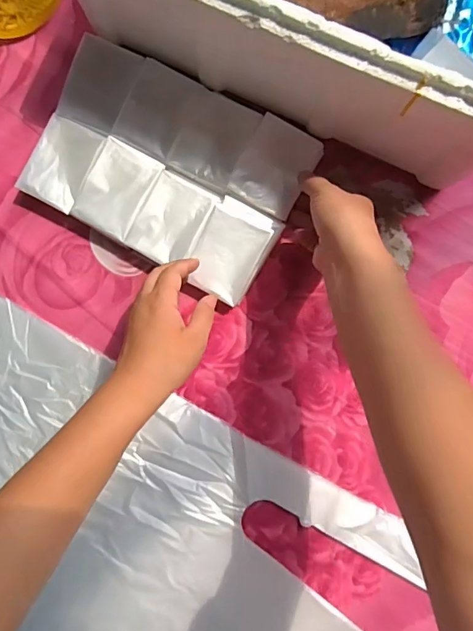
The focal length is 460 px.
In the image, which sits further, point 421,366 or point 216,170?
point 216,170

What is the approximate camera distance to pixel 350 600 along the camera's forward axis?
0.472 m

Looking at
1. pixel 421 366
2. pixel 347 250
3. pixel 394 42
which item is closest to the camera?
pixel 421 366

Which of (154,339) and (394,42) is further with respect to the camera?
(394,42)

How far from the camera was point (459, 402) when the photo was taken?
0.912 feet

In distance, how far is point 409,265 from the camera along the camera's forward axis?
0.462 m

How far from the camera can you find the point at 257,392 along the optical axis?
0.468 m

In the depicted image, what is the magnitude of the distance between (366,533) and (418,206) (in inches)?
12.39

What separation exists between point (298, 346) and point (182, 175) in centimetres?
20.4

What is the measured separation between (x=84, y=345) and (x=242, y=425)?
17.7cm

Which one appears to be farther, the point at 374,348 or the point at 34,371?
the point at 34,371

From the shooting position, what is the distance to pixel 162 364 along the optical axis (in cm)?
34.5

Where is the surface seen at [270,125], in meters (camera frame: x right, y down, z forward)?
(0.032, -0.183, 0.427)

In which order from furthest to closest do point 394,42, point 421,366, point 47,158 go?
point 47,158 > point 394,42 > point 421,366

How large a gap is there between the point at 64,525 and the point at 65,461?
1.53 inches

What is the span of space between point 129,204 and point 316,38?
0.226 metres

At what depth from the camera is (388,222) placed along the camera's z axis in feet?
1.510

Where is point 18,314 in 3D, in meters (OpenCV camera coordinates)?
(-0.227, -0.002, 0.469)

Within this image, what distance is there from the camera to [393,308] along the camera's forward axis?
12.22 inches

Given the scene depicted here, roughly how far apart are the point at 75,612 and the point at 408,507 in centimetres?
36.8

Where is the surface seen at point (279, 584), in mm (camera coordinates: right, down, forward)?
(39, 252, 471)

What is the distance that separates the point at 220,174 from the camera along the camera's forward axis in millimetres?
436

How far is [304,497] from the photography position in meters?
0.466
